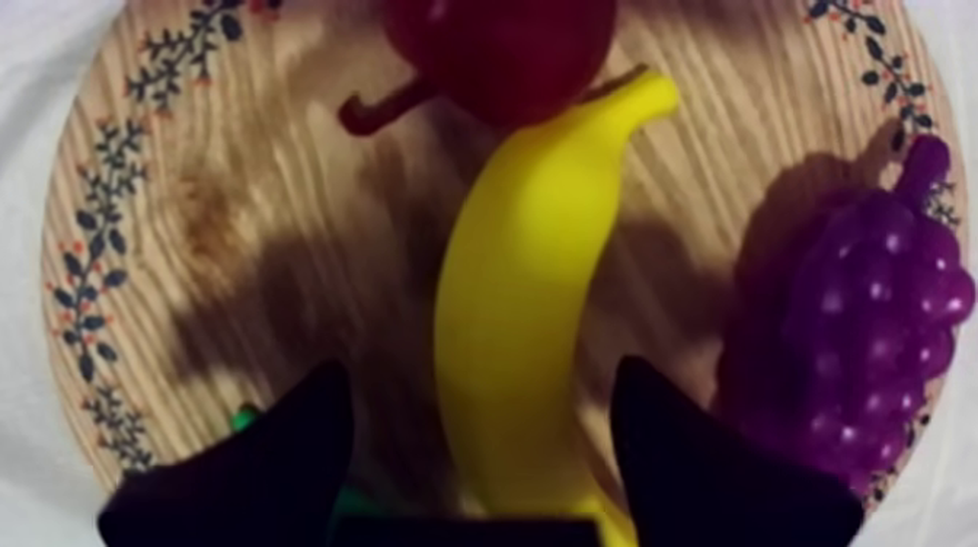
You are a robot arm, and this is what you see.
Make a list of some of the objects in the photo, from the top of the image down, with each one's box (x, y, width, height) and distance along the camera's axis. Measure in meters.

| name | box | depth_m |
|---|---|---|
| round wooden plate | [42, 0, 923, 512] | 0.130 |
| red toy cherry | [341, 0, 276, 135] | 0.101 |
| yellow toy banana | [435, 74, 243, 473] | 0.112 |
| purple toy grapes | [720, 135, 255, 360] | 0.112 |

